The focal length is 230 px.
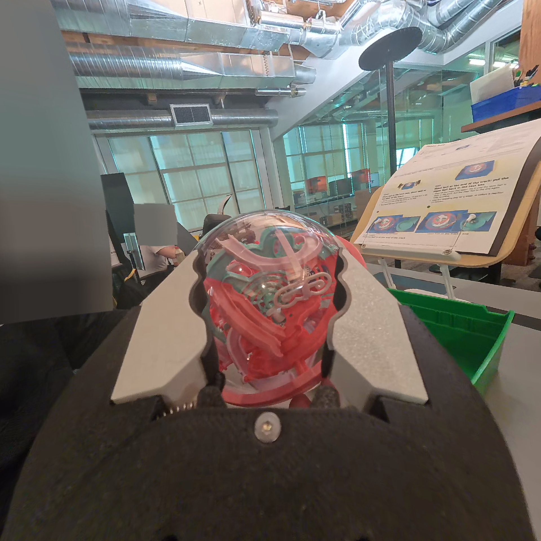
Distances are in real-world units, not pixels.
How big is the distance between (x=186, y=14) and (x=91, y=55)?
3.800 feet

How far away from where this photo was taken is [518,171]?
41.7 cm

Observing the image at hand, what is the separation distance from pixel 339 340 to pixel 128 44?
4118 millimetres

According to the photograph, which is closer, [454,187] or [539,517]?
[539,517]

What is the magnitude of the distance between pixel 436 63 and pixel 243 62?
269.7 cm

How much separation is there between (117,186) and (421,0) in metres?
4.421

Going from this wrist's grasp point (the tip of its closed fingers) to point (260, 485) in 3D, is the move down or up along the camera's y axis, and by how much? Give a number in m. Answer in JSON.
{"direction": "down", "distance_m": 0.054}

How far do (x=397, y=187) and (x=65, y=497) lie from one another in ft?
2.434

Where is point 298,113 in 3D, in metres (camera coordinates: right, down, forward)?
(0.529, -2.983, 4.326)

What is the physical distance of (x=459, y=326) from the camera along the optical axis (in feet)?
1.317

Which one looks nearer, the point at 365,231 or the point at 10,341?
the point at 10,341

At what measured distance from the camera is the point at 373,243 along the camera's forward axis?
1.922ft

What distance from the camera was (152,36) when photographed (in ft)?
7.480

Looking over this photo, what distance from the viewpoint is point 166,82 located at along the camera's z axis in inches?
114.62

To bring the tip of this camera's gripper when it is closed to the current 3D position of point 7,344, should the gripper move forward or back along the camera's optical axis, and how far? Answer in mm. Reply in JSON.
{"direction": "forward", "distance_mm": 136}

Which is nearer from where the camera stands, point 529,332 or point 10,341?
point 10,341

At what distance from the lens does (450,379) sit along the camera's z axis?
0.207ft

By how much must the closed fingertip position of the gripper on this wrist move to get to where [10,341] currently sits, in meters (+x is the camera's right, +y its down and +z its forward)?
(-0.336, 0.106, 0.140)

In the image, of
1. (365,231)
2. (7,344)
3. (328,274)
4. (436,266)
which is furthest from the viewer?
(436,266)

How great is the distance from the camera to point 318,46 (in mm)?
2948

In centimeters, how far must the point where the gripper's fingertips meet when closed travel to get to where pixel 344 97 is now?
516.6

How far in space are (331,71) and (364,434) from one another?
15.059 feet

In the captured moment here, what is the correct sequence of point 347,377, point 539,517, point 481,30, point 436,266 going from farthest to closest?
point 481,30, point 436,266, point 539,517, point 347,377

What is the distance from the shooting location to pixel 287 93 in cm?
389.0

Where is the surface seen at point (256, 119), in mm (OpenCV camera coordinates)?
(-296, -3152, 4724)

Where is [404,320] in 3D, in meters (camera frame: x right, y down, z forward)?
(0.048, 0.018, 0.082)

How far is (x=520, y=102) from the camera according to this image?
1228 millimetres
